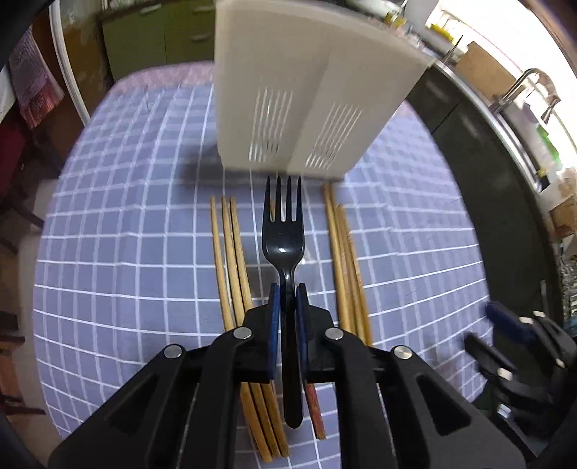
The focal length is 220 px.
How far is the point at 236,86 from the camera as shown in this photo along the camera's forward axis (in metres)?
0.11

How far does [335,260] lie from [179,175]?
0.18 m

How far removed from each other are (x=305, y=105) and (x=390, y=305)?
7.68 inches

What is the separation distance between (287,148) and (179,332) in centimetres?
17.5

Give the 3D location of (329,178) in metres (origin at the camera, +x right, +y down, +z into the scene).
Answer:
(0.044, -0.059, 0.218)

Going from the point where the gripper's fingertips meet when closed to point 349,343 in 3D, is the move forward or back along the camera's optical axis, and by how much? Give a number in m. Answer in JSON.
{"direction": "back", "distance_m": 0.059}

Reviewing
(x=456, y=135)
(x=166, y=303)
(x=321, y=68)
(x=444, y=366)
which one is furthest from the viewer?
(x=456, y=135)

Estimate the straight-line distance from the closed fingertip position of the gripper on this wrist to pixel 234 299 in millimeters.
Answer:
62

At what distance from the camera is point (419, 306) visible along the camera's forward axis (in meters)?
0.21

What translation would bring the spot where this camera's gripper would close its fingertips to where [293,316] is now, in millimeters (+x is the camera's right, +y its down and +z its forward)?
(4, 8, -18)

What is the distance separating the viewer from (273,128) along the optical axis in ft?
0.49

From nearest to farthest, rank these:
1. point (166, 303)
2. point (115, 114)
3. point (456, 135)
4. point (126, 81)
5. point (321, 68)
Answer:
point (321, 68) < point (166, 303) < point (115, 114) < point (126, 81) < point (456, 135)

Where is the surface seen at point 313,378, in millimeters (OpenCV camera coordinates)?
(9, 49, 65)

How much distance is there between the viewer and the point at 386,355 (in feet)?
0.22

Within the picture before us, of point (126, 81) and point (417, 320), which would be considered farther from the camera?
point (126, 81)

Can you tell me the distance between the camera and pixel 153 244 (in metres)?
0.17

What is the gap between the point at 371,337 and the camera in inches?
7.12

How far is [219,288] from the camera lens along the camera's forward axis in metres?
0.17

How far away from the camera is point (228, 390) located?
1.98 inches

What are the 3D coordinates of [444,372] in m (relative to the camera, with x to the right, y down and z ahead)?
(0.194, 0.167, 0.181)

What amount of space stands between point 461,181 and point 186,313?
0.84m

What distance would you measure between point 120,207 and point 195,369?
19.4 cm

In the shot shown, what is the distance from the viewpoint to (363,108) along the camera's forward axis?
0.13 meters

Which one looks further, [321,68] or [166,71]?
[166,71]

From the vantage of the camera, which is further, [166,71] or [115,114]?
[166,71]

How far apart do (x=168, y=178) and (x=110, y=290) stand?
126mm

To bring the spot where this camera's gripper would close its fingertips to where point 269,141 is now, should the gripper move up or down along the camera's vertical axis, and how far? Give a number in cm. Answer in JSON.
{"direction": "up", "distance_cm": 10.9}
